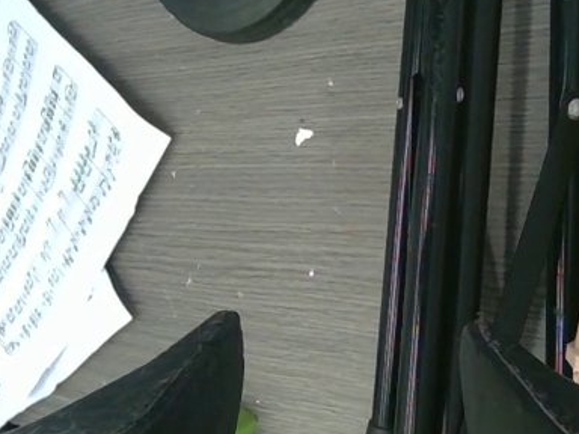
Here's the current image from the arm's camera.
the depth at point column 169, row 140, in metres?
0.335 metres
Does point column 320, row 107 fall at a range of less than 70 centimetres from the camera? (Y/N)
Y
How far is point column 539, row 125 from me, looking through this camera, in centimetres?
23.7 centimetres
